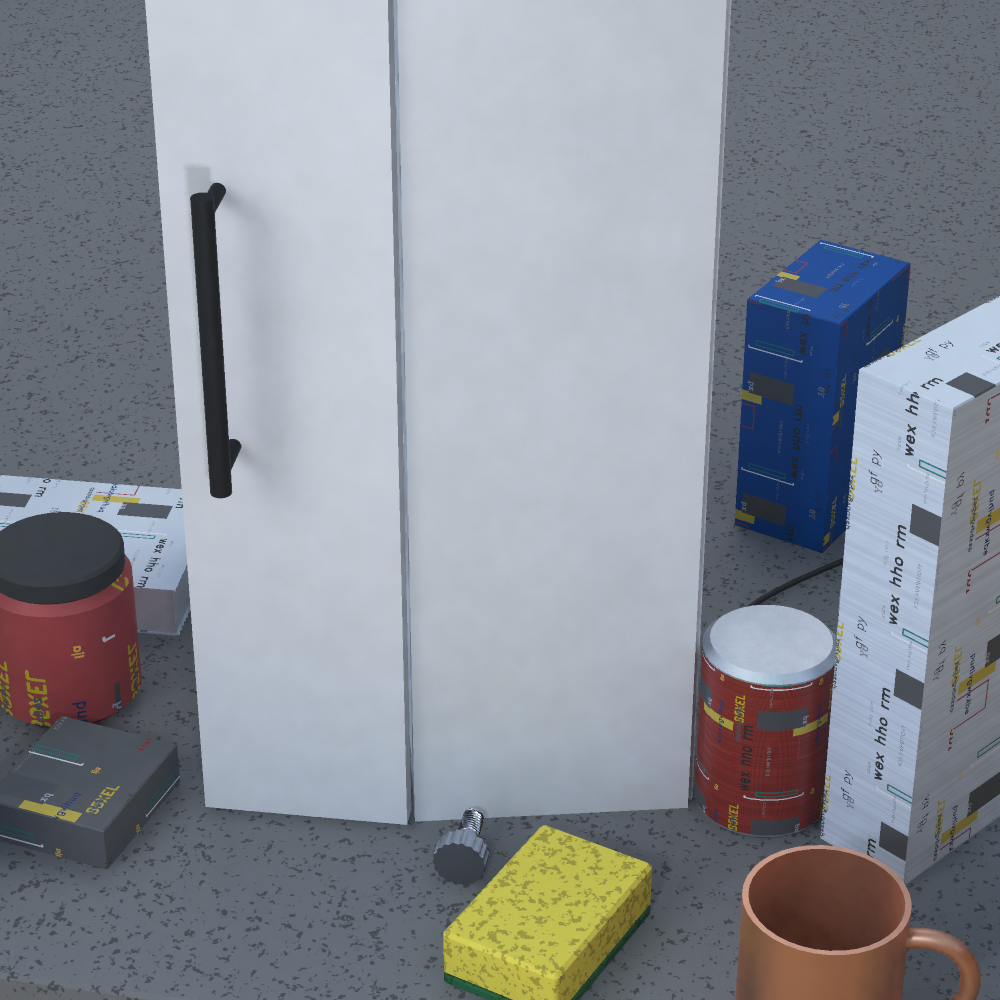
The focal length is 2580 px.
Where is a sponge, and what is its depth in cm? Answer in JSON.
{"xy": [548, 920], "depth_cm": 130.8}
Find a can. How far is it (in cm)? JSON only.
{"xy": [764, 720], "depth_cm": 137.1}
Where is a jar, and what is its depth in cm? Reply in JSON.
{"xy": [66, 620], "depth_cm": 145.8}
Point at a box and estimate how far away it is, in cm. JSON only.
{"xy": [811, 387], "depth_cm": 161.1}
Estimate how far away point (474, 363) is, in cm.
128.3
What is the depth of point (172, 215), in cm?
124.7
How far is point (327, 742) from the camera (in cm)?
140.1
